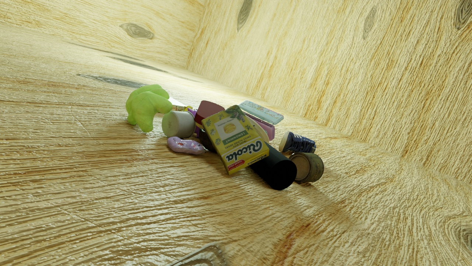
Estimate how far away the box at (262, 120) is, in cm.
144.4
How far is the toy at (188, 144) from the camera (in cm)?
92.2
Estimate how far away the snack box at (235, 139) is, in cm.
90.1
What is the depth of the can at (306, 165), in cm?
102.5
